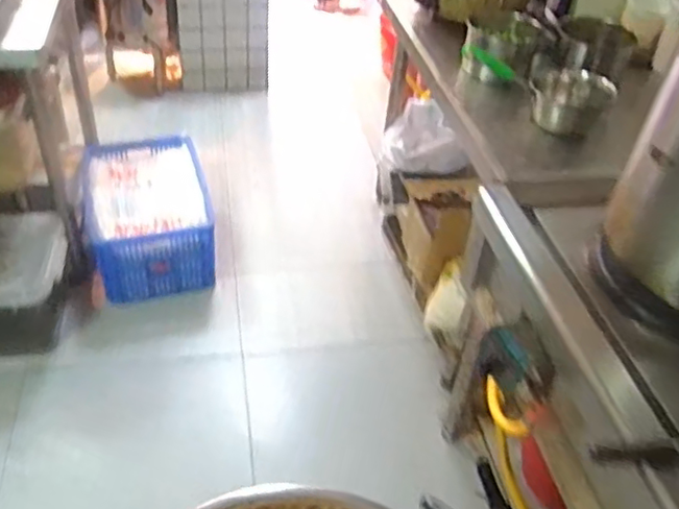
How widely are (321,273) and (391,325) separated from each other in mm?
290

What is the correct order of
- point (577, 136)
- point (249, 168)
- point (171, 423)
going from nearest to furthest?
point (577, 136) < point (171, 423) < point (249, 168)

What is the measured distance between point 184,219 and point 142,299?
0.888 ft

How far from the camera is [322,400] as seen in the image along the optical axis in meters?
1.774

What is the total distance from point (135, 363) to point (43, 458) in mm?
313

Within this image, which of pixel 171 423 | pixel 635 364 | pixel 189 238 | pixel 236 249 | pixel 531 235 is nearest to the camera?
pixel 635 364

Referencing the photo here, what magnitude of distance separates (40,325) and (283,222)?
852mm

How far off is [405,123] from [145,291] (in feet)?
3.163

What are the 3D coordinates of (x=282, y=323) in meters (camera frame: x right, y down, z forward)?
(-0.176, 0.200, 1.912)

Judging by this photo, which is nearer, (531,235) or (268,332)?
(531,235)

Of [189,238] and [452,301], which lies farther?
[189,238]

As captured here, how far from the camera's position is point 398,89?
2.051 meters

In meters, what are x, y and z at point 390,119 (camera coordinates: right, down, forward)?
(0.160, -0.447, 2.122)

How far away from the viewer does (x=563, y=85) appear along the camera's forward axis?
51.84 inches

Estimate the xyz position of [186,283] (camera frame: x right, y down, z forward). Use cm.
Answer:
(-46.1, 8.2, 190.2)

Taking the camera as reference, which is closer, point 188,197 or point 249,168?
point 188,197

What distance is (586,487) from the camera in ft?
3.297

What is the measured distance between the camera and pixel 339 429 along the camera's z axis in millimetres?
1725

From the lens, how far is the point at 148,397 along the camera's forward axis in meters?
1.674

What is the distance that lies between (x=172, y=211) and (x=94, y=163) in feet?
1.133

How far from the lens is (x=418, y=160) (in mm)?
2019

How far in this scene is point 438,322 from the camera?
5.603 ft

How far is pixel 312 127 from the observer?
9.052ft
